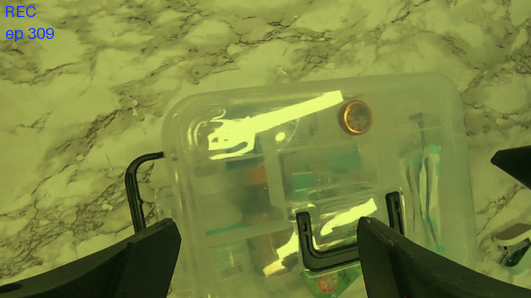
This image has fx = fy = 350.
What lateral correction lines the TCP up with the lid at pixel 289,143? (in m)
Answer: Right: 0.012 m
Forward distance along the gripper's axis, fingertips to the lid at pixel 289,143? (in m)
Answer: 0.077 m
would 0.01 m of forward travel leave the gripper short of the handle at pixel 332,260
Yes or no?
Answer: Yes
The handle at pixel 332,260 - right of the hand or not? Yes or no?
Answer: Yes
